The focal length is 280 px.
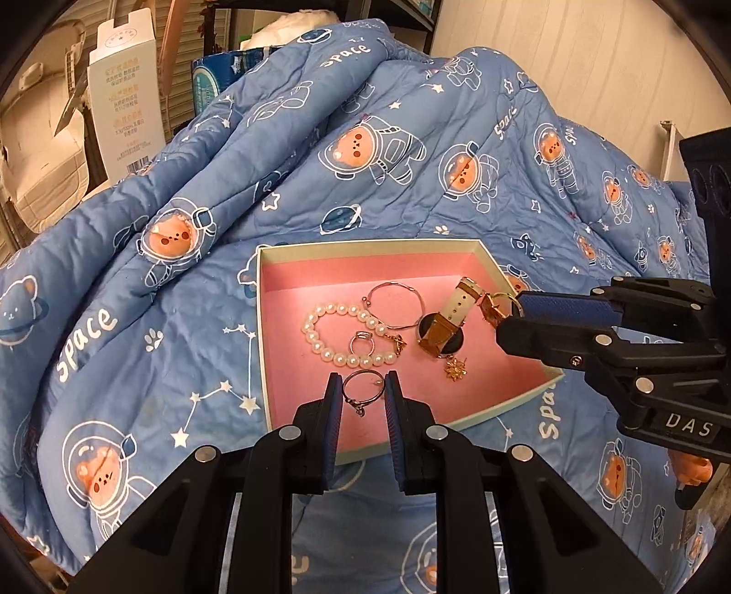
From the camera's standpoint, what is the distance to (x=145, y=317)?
0.575ft

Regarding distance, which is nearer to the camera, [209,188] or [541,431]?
[541,431]

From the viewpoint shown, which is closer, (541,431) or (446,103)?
(541,431)

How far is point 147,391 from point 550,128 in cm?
57.9

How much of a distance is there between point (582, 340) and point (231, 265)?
0.257 metres

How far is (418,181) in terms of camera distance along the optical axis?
303 mm

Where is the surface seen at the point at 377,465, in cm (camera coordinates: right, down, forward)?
(0.8, 9.9, 15.7)

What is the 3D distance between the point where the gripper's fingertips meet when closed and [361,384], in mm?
64

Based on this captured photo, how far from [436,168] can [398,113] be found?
8.3 cm

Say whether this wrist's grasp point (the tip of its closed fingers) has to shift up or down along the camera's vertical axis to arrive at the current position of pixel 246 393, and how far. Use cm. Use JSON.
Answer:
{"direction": "down", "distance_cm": 2.2}

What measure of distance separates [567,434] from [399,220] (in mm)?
287

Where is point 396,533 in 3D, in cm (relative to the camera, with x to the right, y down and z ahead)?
(1.9, 13.7, 12.9)

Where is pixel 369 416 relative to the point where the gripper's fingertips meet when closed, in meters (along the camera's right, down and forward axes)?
(0.003, 0.039, 0.048)

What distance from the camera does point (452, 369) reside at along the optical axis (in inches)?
8.13

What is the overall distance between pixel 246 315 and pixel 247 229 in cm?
10.4

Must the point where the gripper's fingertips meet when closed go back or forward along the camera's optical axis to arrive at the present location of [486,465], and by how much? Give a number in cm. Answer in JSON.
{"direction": "back", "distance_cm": 6.4}

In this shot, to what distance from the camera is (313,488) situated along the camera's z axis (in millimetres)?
65

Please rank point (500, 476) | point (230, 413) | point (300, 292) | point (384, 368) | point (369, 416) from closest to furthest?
point (500, 476)
point (230, 413)
point (369, 416)
point (384, 368)
point (300, 292)

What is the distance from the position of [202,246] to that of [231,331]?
86 millimetres

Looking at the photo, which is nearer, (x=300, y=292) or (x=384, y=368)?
(x=384, y=368)

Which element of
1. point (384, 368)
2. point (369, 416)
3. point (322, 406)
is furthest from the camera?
point (384, 368)

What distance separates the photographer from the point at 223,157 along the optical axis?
0.205 m

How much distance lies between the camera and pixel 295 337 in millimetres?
206

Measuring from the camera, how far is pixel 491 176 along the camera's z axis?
321mm

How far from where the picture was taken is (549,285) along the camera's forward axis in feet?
0.989

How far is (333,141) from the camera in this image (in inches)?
10.34

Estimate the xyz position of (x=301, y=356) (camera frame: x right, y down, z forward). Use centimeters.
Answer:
(-4.6, 3.5, 19.7)
